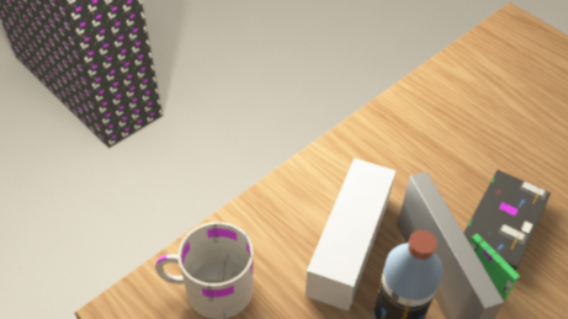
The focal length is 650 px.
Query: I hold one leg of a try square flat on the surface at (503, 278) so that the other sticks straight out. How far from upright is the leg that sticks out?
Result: ~89°
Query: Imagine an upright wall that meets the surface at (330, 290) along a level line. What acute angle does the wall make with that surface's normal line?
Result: ~90°
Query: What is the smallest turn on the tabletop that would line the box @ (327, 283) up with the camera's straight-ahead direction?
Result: ~20°
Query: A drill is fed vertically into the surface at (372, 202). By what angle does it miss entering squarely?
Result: ~0°
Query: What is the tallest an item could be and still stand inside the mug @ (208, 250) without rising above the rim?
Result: ~0.086 m
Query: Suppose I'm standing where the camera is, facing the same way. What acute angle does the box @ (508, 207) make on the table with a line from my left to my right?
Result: ~58°
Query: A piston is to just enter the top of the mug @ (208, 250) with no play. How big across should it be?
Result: ~0.086 m
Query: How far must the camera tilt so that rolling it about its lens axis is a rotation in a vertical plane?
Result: ~50°
